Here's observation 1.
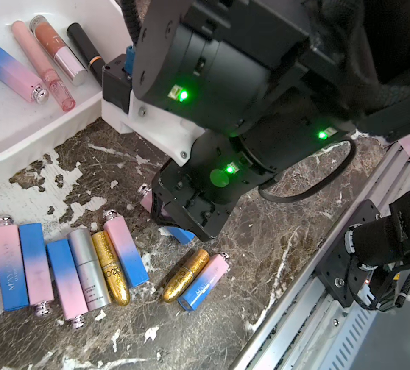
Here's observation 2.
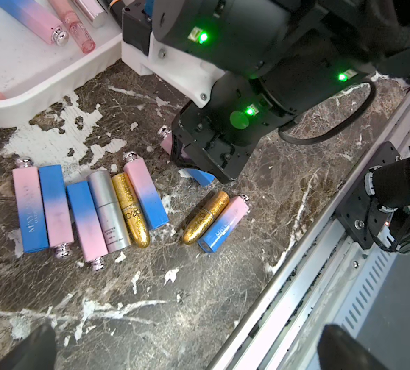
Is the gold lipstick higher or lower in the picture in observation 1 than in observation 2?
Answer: lower
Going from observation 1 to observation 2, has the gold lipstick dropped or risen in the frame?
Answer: risen
